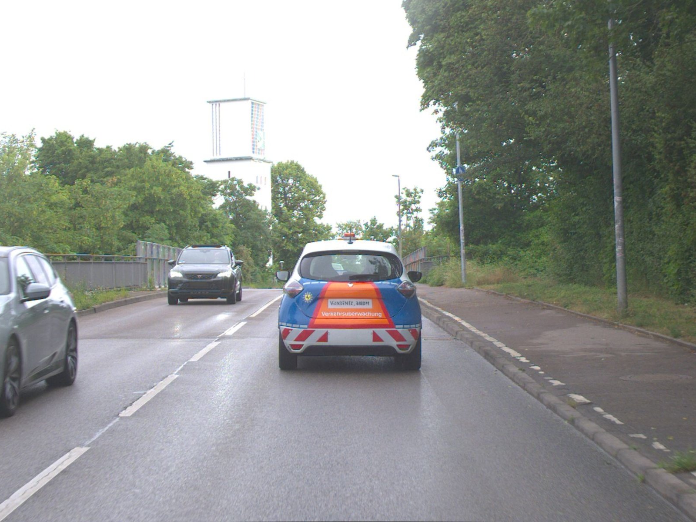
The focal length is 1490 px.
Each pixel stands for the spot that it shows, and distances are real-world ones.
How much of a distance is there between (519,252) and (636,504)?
2146 inches

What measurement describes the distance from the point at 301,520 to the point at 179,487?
4.29 feet

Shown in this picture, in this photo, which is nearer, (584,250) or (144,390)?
(144,390)

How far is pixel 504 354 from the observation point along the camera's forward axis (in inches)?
749

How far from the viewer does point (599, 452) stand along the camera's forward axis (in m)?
11.0

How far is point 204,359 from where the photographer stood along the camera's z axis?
19.2m

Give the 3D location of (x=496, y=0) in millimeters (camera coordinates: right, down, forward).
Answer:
(3848, -6687, 38530)

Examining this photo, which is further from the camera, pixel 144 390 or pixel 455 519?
pixel 144 390

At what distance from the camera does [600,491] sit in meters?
9.21

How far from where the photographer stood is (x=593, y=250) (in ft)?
122

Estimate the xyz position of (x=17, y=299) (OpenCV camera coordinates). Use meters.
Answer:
(-3.14, 0.36, 14.17)

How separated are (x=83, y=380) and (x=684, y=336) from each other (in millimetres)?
8089

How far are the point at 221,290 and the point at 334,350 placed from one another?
78.9 feet

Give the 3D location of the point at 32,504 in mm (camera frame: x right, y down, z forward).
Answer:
(-1824, 1400, 8638)

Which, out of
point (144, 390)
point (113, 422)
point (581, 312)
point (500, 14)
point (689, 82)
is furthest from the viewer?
point (500, 14)

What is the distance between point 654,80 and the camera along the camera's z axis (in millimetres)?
26019

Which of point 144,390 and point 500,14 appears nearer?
point 144,390

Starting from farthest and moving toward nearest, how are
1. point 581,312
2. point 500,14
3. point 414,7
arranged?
point 414,7, point 500,14, point 581,312

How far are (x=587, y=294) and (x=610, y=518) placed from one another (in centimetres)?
2509

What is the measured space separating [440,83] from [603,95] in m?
13.1

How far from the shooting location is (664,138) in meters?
25.4

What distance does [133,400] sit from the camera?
14.3 metres

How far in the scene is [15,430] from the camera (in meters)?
12.1
